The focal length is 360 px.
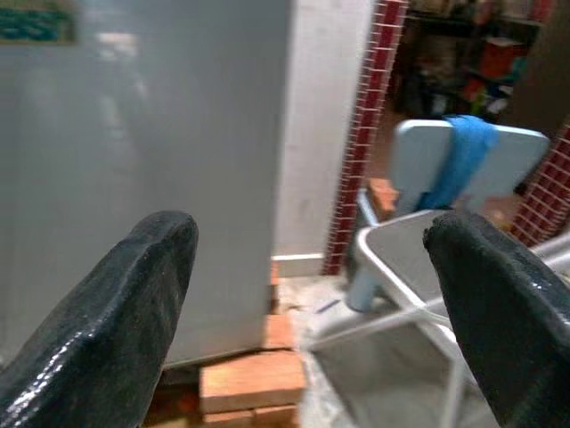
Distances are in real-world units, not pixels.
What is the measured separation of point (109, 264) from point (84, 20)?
15.82 inches

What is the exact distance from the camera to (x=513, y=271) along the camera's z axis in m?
0.069

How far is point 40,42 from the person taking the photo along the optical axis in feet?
1.203

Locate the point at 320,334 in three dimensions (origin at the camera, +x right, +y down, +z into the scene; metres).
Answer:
(0.105, 0.364, 1.048)

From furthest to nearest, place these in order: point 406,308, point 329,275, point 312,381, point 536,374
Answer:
1. point 329,275
2. point 312,381
3. point 406,308
4. point 536,374

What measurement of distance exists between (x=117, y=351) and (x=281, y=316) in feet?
2.731

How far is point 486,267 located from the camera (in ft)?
0.246

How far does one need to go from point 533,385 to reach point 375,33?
0.941m

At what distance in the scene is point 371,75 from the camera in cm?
91.0

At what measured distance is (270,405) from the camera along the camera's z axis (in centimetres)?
76.5

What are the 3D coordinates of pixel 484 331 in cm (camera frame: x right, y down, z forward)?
(4.3, 2.6, 7.7)

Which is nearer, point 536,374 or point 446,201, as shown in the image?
point 536,374

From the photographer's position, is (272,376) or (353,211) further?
(353,211)

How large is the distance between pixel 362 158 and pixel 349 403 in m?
0.651

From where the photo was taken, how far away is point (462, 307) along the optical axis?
8.5cm

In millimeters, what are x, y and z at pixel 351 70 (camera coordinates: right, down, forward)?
(172, -359, 915)

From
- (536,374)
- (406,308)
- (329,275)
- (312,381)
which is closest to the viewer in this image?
(536,374)

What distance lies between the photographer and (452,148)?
33.05 inches

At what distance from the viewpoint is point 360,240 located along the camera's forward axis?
2.619 ft

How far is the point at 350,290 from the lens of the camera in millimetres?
1166

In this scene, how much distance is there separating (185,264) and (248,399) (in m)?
0.751

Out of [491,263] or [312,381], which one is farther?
[312,381]

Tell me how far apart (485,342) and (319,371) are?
3.158ft
